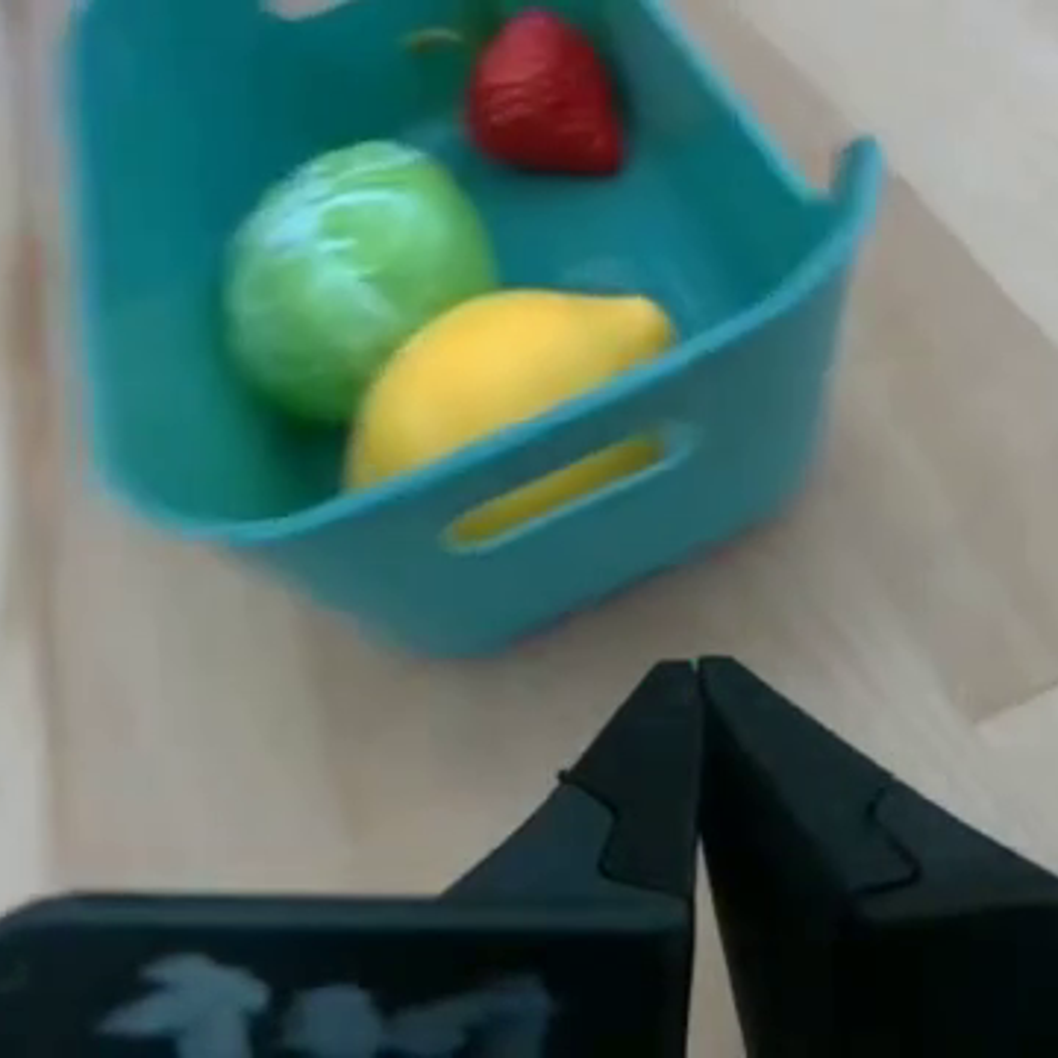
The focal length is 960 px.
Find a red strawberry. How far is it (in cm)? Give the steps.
Position in the image: (545, 116)
Opposite edges: (468, 92), (612, 92)
Span in pixels = 612 - 468 = 144 px
Real span ≈ 3.0 cm
Depth = focal length · real span / span in pixels = 960 · 3.0 / 144 = 20.0 cm
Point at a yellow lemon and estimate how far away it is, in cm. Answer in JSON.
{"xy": [524, 348], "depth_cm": 13.6}
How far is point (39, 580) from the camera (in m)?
0.190
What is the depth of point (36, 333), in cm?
23.0
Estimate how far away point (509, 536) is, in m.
0.122
